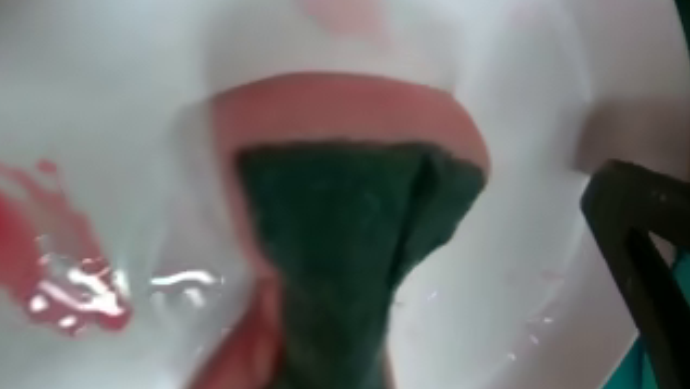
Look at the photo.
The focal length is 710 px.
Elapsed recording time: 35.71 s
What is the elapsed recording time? The elapsed recording time is 35.71 s.
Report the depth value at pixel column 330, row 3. About 5.2 inches
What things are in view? white dish-like surface, dark green and pinkish-red item, red smear, black gripper part
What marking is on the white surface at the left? a shiny red smear
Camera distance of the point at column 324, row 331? About 5.1 inches
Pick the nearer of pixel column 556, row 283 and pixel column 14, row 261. Pixel column 14, row 261
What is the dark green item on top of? The dark green item is on top of a shiny white surface.
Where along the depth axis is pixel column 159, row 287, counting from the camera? About 5.8 inches
